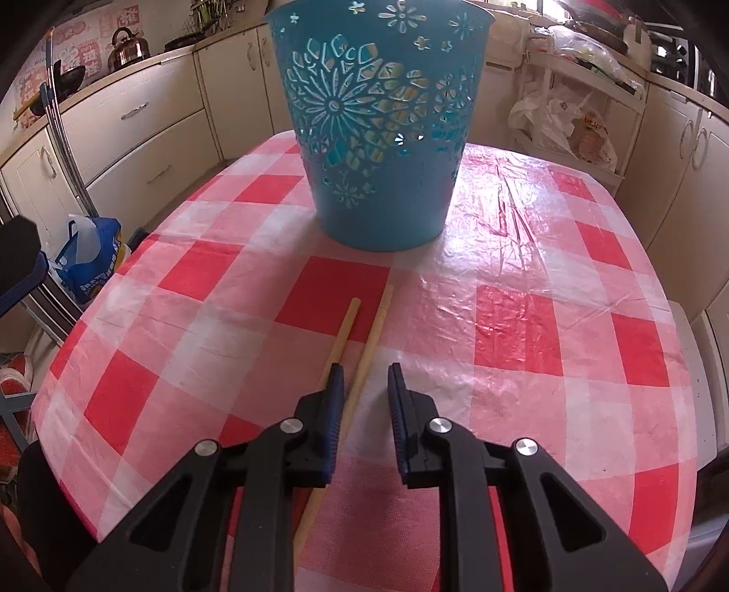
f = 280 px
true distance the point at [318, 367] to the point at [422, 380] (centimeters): 5.1
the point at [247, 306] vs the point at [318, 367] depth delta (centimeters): 2.5
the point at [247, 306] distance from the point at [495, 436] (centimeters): 15.3
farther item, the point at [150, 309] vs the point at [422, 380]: point at [150, 309]
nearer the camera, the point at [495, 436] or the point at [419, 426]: point at [419, 426]
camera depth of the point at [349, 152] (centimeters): 12.8
